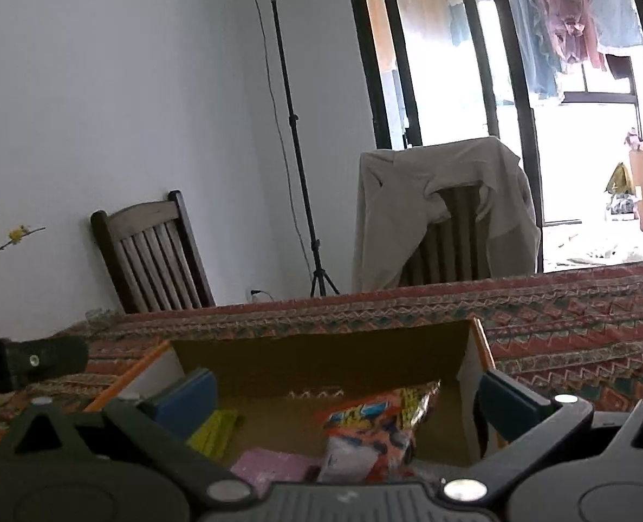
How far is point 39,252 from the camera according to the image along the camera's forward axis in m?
0.72

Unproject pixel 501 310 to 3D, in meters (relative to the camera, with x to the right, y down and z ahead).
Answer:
(0.242, 0.065, 0.502)

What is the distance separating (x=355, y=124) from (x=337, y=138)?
110 millimetres

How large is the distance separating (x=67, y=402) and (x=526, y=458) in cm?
57.0

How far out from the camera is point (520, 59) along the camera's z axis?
5.398ft

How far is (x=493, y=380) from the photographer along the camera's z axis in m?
0.11

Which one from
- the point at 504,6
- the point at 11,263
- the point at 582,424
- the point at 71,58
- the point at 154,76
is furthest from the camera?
the point at 504,6

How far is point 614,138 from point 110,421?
161.42 inches

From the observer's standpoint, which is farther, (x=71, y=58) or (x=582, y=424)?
(x=71, y=58)

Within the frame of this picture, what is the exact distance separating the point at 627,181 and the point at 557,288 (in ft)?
11.64

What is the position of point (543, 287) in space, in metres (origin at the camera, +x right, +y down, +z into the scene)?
(0.334, 0.038, 0.544)

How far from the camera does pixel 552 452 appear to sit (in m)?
0.06

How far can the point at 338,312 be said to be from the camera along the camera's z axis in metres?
0.61

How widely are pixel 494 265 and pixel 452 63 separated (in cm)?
128.3

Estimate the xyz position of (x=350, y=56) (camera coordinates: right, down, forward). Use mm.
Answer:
(126, -1009, 1797)

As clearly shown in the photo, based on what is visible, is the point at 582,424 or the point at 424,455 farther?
the point at 424,455

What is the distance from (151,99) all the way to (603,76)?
3615 mm

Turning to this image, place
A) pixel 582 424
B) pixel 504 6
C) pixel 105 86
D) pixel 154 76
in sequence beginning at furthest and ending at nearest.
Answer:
1. pixel 504 6
2. pixel 154 76
3. pixel 105 86
4. pixel 582 424

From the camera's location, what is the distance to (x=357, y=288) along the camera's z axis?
127.2cm

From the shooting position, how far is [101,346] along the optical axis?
632 mm

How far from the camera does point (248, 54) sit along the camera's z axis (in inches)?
71.82

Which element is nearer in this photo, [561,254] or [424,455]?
[424,455]

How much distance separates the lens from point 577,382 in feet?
1.02
